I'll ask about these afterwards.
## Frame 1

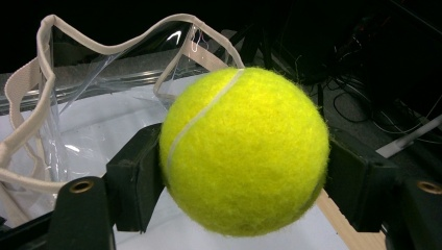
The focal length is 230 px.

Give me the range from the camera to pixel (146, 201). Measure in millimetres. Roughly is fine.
73 mm

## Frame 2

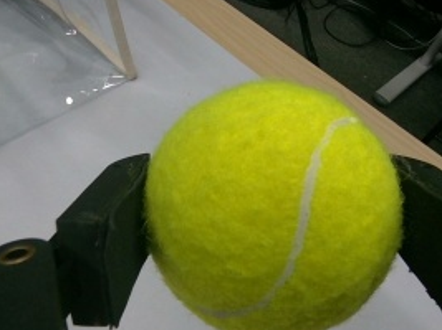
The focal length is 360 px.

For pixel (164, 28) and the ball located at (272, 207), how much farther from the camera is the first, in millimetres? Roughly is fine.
374 mm

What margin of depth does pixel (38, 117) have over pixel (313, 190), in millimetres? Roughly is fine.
276 mm

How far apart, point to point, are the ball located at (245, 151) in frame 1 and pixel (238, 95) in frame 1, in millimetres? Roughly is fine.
18 mm

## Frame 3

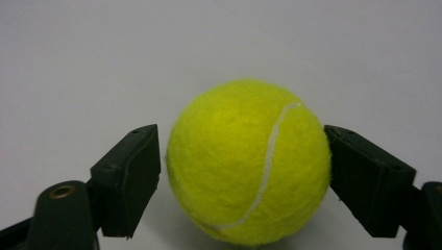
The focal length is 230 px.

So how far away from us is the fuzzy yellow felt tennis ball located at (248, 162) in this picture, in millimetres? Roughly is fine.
59 mm

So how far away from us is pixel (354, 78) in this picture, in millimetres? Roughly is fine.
159 mm

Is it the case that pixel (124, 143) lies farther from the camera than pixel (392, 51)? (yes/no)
no

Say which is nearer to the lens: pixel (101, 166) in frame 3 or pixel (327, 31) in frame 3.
pixel (101, 166) in frame 3

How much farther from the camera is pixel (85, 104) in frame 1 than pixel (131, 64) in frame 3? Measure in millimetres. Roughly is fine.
239 mm

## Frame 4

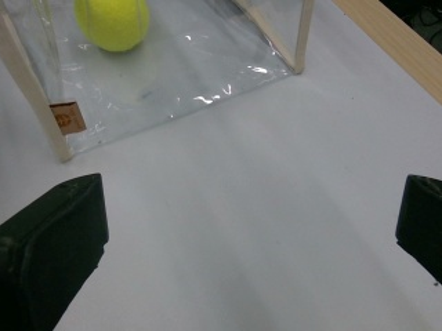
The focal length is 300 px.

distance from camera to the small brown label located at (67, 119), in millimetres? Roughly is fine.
220 mm

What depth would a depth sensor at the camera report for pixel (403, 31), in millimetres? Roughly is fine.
398 mm

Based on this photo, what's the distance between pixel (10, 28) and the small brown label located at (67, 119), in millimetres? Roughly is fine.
71 mm

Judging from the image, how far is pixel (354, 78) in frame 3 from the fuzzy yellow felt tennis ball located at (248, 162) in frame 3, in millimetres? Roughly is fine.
139 mm

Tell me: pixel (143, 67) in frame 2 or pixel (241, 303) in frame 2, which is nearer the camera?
pixel (241, 303) in frame 2

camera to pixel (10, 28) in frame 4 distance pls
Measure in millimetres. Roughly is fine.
160 mm

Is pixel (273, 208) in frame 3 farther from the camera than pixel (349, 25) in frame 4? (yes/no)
no

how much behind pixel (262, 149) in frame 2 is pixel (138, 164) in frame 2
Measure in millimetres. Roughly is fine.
22 mm

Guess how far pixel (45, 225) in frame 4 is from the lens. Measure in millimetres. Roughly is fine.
61 mm

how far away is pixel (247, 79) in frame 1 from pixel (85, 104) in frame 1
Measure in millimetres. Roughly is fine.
416 mm

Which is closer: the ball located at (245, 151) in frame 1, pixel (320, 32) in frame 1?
the ball located at (245, 151) in frame 1

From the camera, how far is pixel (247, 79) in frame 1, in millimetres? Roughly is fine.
75 mm

